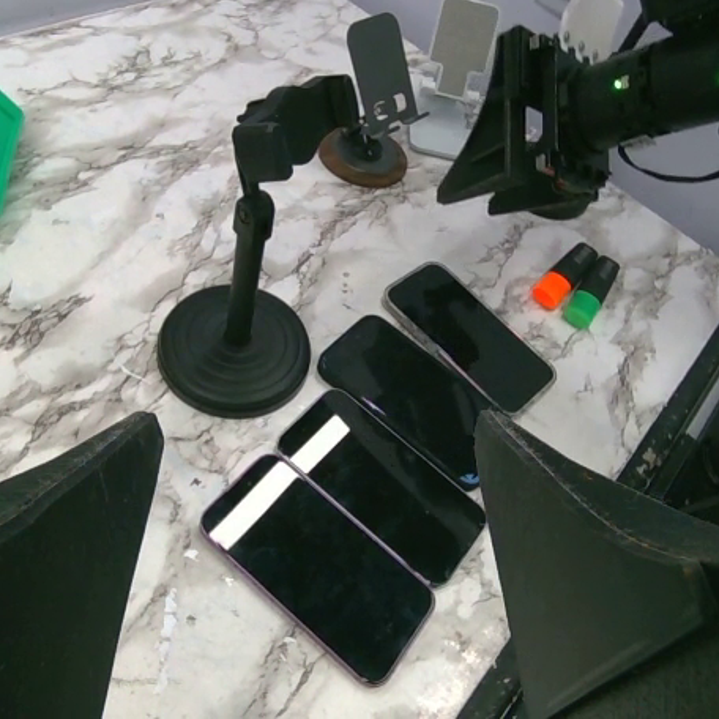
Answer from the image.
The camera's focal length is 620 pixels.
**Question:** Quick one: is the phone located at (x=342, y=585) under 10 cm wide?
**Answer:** Yes.

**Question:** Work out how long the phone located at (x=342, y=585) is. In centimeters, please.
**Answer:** 14 cm.

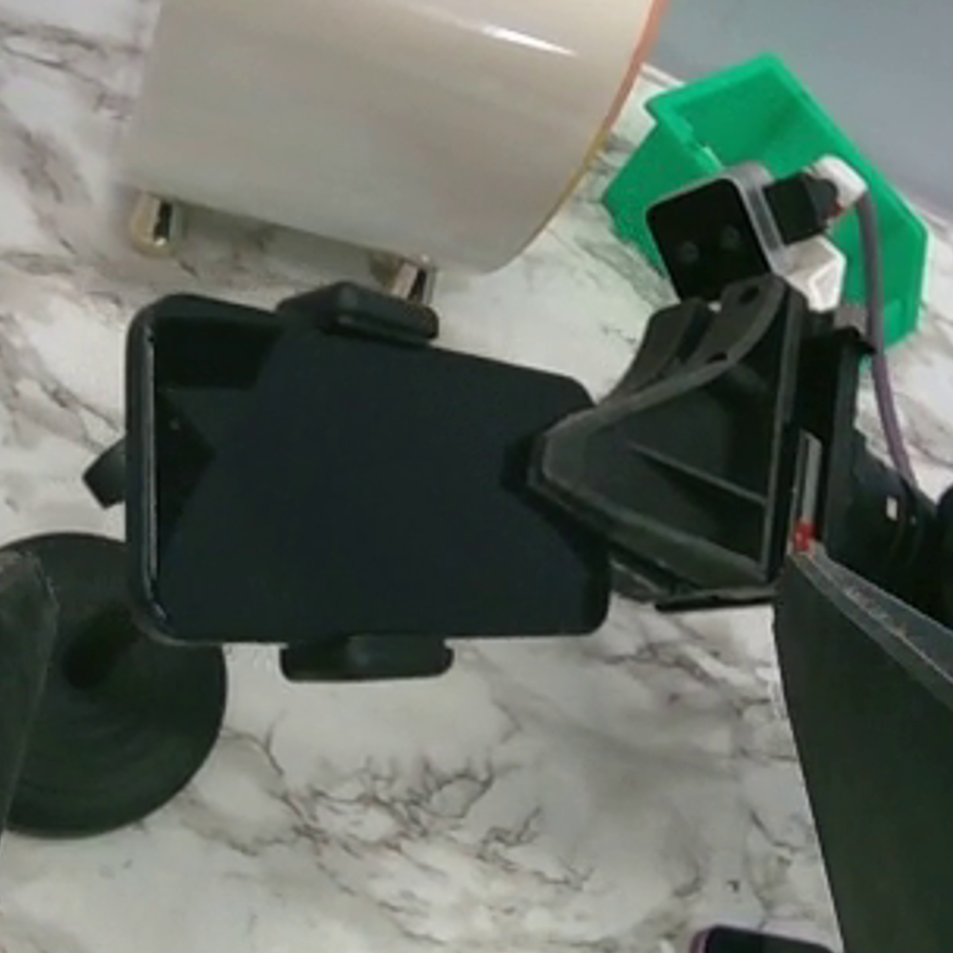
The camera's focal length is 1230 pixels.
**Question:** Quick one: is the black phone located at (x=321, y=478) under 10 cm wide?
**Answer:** Yes.

